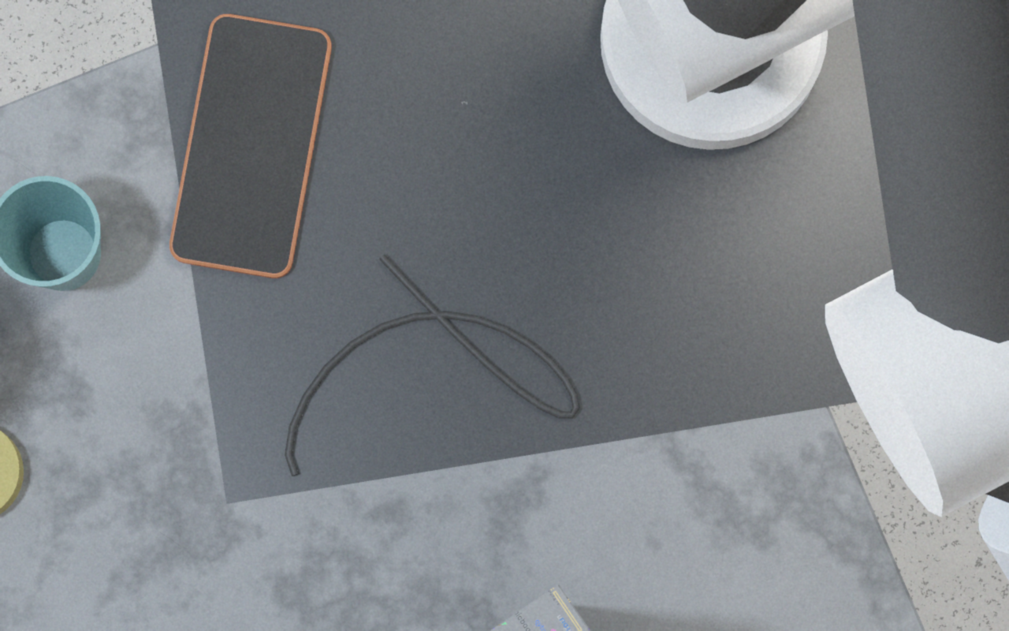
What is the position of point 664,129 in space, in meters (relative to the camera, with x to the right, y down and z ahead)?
(0.097, -0.113, 1.932)

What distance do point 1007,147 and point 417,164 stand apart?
717 millimetres

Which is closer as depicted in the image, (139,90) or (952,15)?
(952,15)

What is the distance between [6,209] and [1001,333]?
74.4 cm

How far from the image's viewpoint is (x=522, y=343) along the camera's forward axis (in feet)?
6.353

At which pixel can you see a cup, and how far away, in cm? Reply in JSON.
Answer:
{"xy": [49, 233], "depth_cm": 194.4}

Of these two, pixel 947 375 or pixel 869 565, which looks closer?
pixel 947 375

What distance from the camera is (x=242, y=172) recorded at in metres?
1.946

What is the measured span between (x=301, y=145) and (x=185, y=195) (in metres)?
0.077

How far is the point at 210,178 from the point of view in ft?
6.382

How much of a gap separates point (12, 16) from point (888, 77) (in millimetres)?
1499

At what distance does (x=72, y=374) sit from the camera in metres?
1.936

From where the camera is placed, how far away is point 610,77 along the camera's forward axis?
194.7cm

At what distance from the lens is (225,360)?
1.938 metres

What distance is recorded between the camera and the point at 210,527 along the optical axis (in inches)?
75.73

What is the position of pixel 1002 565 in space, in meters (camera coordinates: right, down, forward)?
(0.234, 0.117, 1.486)

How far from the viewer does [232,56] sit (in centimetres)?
195.6
